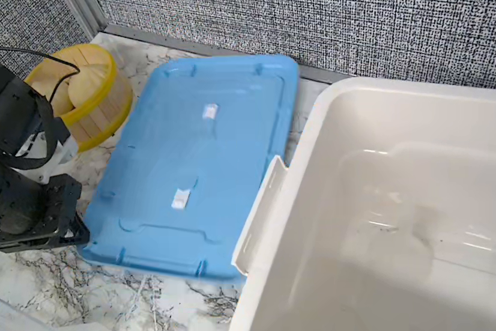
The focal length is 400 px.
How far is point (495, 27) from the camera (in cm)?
44.4
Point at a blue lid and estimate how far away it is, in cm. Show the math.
Location: (209, 124)
Opposite edges: (154, 272), (225, 57)
Span in the image = sqrt((225 - 154)^2 + (272 - 57)^2) = 226 px
Actual span: about 32.4 cm
Depth = focal length * actual span / span in the image = 400 * 32.4 / 226 = 57.3 cm
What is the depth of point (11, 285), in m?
0.516
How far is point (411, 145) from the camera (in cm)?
34.0
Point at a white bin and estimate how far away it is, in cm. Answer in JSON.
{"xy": [469, 224], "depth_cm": 38.4}
